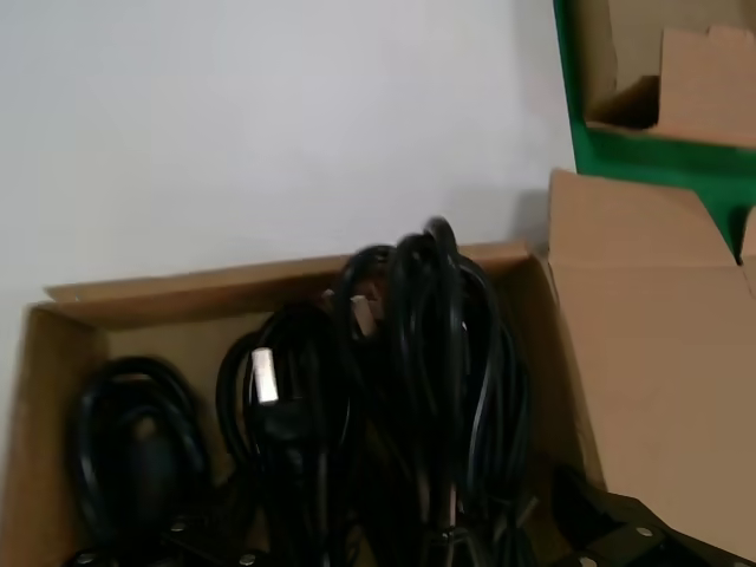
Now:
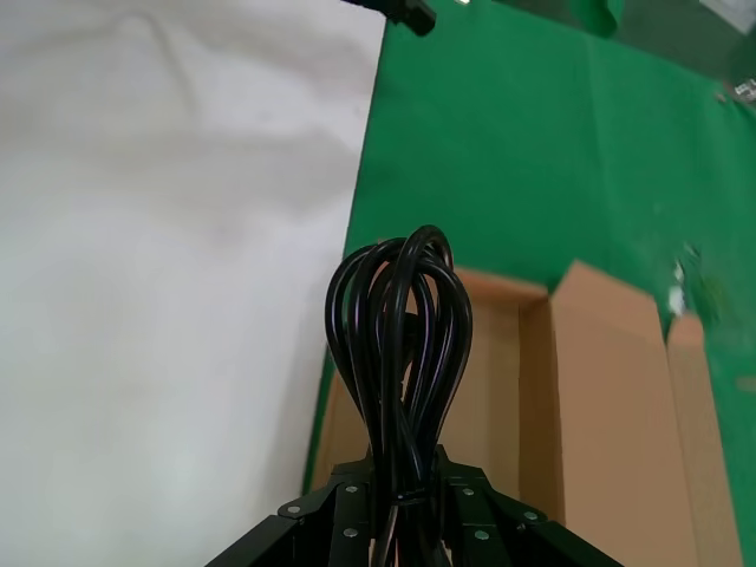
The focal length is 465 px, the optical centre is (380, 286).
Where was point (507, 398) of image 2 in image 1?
out of view
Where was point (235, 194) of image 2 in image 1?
out of view
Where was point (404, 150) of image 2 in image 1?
out of view
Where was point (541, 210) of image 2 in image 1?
out of view
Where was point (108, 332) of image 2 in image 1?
out of view
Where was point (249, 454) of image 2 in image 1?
[487, 35]
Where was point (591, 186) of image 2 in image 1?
out of view
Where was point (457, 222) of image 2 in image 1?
out of view
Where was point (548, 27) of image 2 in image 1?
out of view
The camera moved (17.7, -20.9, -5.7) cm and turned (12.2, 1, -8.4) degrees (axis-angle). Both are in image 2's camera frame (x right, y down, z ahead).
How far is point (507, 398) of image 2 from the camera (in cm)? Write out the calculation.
Same point in image 1: out of view, so can't triangulate
Estimated depth ~ 44.2 cm
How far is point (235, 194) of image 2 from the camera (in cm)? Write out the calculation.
Same point in image 1: out of view, so can't triangulate
Estimated depth ~ 43.6 cm
